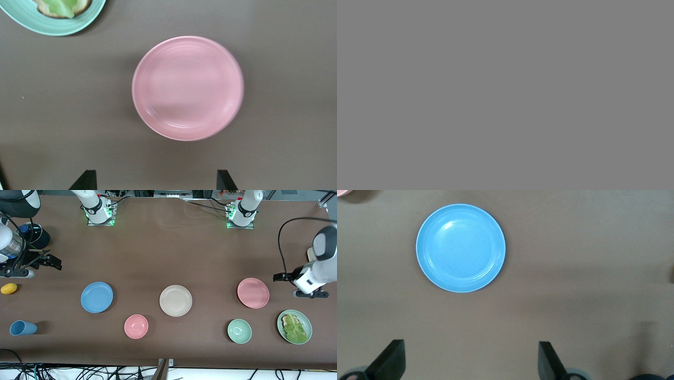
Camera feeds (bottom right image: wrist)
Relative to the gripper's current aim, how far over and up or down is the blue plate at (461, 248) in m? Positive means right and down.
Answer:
[-0.050, -0.054]
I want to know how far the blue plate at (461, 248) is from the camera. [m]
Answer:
0.527
